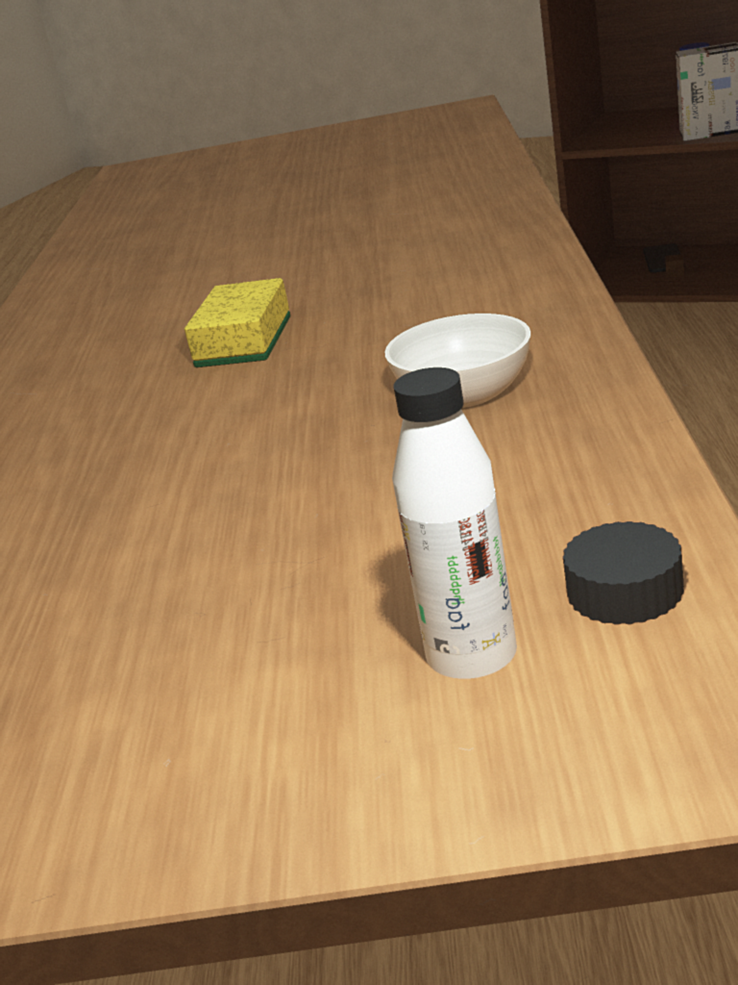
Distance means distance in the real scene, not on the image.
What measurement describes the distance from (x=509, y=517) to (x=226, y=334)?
1.236 ft

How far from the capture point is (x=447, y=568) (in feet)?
1.849

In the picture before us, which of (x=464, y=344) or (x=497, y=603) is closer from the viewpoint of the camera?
(x=497, y=603)

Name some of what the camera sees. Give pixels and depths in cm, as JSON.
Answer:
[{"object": "bottle", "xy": [451, 529], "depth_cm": 55.3}, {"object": "bowl", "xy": [465, 350], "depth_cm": 91.0}]

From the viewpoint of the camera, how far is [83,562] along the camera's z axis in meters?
0.764

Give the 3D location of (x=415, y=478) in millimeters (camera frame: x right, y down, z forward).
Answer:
(21, -6, 547)

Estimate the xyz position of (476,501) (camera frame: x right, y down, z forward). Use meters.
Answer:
(0.049, 0.004, 0.551)

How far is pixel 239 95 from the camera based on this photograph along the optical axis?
4467 millimetres

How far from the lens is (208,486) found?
0.826 meters

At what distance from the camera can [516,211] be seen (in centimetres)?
125.6

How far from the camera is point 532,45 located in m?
3.918

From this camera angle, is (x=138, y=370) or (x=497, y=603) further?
(x=138, y=370)

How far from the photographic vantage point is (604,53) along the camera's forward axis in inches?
106.72

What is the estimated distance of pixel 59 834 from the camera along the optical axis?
0.547m

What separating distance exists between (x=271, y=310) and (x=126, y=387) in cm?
13.8

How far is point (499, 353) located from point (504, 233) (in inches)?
13.39

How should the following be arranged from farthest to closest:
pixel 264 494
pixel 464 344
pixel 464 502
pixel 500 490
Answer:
pixel 464 344 → pixel 264 494 → pixel 500 490 → pixel 464 502

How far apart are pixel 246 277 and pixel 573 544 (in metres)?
0.671
